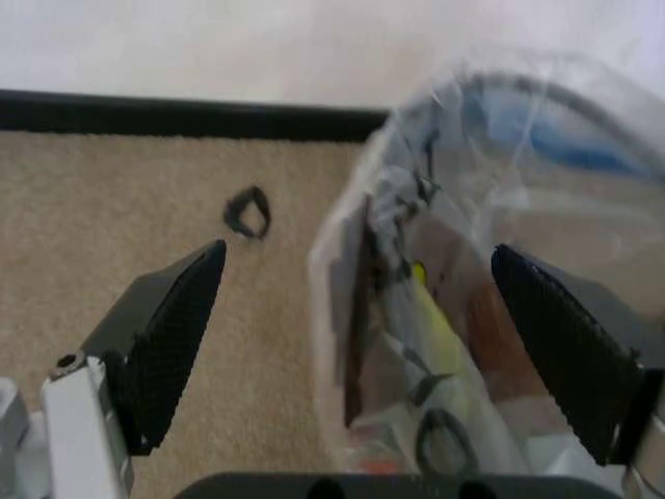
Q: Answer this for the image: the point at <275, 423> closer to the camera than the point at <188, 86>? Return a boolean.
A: true
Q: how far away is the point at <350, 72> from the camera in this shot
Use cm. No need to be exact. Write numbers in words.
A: forty-seven centimetres
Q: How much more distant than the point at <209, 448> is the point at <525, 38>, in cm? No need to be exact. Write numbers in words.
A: eleven centimetres
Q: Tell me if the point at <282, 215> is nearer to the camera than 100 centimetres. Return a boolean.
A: true
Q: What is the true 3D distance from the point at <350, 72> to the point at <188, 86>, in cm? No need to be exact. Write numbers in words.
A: twenty-two centimetres
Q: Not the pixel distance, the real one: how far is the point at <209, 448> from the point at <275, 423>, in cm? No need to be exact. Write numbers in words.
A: seven centimetres
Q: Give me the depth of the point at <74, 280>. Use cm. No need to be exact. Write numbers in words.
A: forty centimetres
